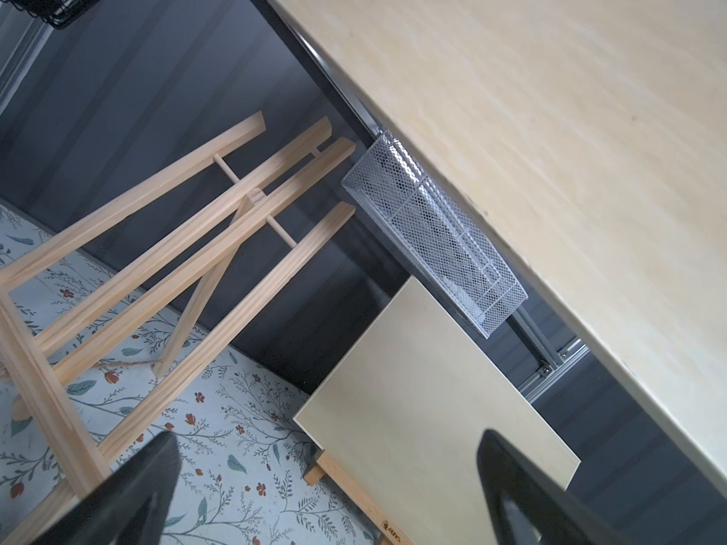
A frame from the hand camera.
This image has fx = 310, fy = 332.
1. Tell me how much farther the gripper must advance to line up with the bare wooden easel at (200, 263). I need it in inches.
Around 7.1in forward.
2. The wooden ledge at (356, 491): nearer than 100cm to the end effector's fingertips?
Yes
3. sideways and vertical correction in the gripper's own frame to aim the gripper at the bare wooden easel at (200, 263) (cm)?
The gripper should go 11.0cm left and 2.6cm down.
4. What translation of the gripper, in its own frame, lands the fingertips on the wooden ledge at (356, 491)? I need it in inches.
Move the gripper 1.8in right, 15.4in down and 8.1in forward.
